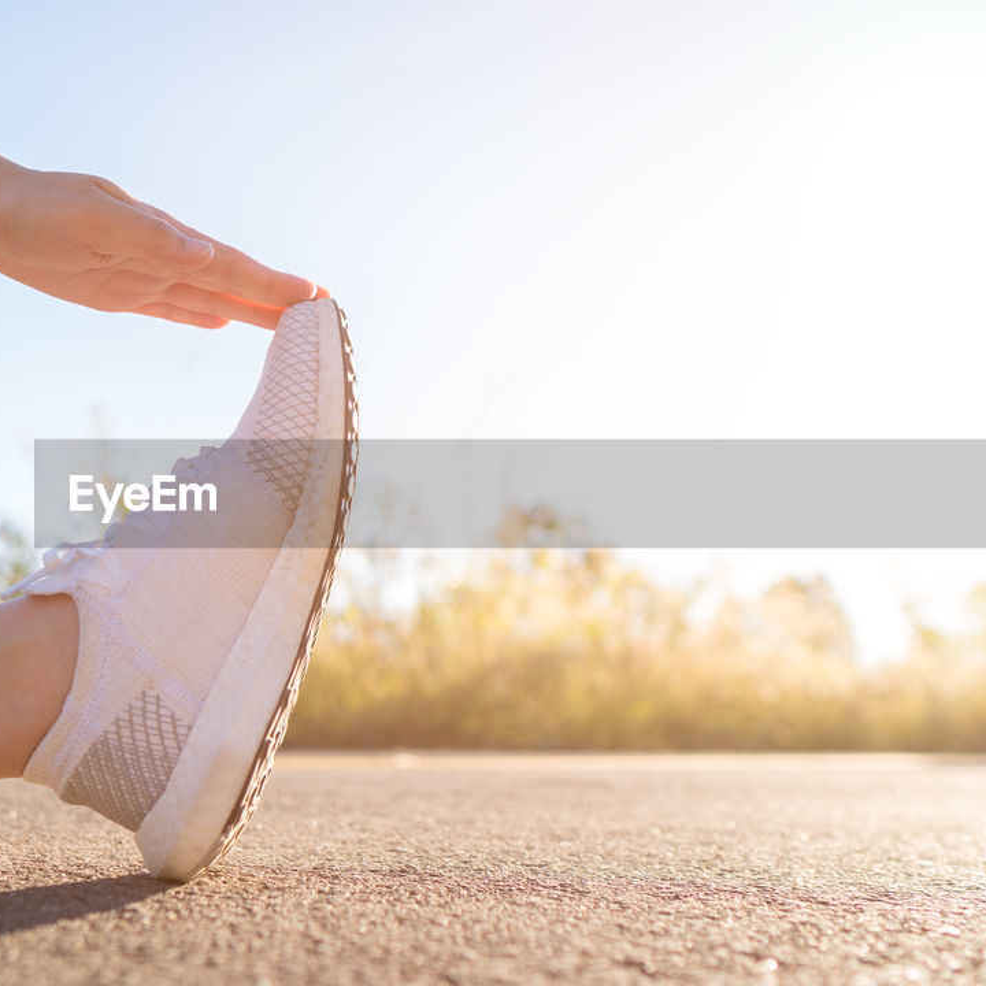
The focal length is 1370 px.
**Question:** wondering how long the sneaker sole is
I need it in cm. A rough figure will do. Spell it out.
**Answer:** twenty-five centimetres

**Question:** What's the range from the camera to the white sneaker in cm? A rough figure will do. Spell it out.
**Answer:** sixty-one centimetres

**Question:** Quick one: depth of the sneaker sole in cm? A rough figure will do. Spell it out.
**Answer:** fifty-nine centimetres

**Question:** What is the distance between the sneaker sole at (258,663) and the white sneaker at (210,615), measured point to point in cm? A rough figure will do. Spell it out.
**Answer:** three centimetres

**Question:** How big is the white sneaker along its longest side in cm? A rough figure will do. Spell it out.
**Answer:** twenty-four centimetres

